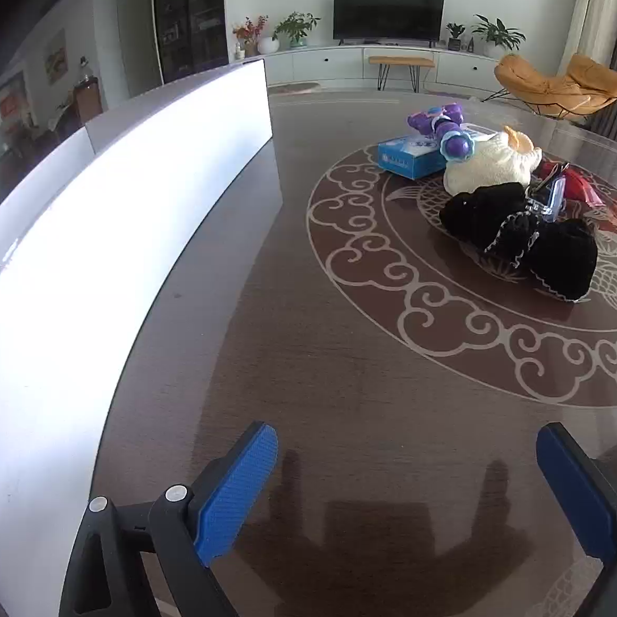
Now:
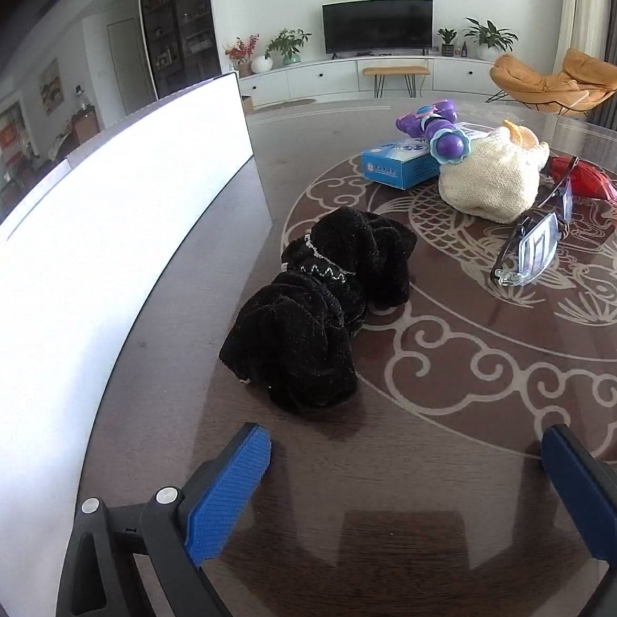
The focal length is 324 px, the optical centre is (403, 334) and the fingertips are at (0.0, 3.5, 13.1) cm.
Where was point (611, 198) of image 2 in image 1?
[591, 201]
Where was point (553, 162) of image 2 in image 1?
[545, 166]
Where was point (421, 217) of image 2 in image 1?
[427, 204]
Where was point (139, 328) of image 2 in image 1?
[168, 288]
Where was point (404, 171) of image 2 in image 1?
[415, 164]
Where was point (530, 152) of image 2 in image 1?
[525, 156]
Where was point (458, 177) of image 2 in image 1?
[461, 173]
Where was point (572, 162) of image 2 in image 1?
[562, 166]
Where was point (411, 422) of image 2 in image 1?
[418, 360]
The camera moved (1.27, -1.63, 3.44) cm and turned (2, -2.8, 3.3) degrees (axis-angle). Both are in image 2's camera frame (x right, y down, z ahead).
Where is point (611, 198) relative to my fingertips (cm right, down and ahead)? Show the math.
Same point in image 1: (591, 201)
Lens distortion: too large to triangulate
Depth ≈ 19.6 cm
Right of the camera ≈ 16.1 cm
Down from the camera ≈ -10.5 cm
Offset = (right, down, depth) - fingertips = (16.1, -10.5, 19.6) - (0.0, 3.5, 13.1) = (16.1, -14.0, 6.5) cm
Would the fingertips close on that exact spot? no
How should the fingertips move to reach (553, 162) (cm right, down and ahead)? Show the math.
Same point in image 1: (545, 166)
Lens distortion: too large to triangulate
Depth ≈ 22.2 cm
Right of the camera ≈ 12.7 cm
Down from the camera ≈ -14.4 cm
Offset = (right, down, depth) - fingertips = (12.7, -14.4, 22.2) - (0.0, 3.5, 13.1) = (12.7, -17.9, 9.1) cm
Would the fingertips close on that exact spot? no
